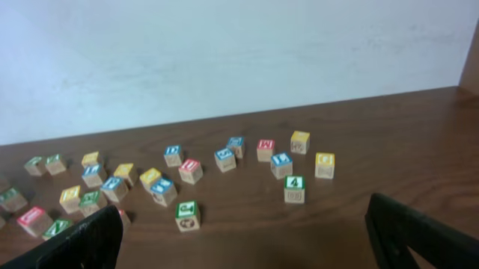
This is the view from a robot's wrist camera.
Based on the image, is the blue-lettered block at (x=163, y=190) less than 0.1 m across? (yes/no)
Yes
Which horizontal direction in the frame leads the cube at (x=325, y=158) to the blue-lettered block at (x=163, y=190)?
left
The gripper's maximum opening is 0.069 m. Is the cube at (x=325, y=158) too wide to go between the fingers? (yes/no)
No
